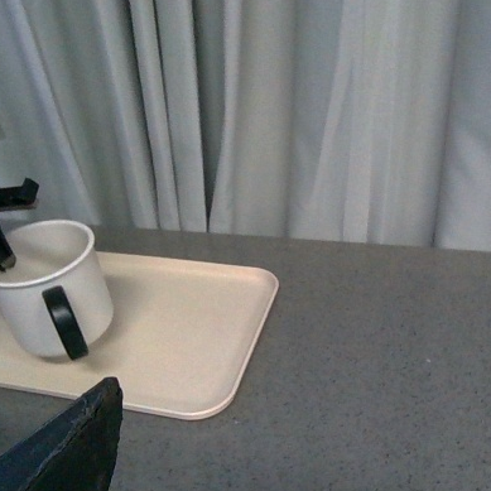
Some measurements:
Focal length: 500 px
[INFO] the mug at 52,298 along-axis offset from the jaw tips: 26.4 cm
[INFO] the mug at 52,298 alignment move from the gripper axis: left 19.9 cm; down 14.2 cm
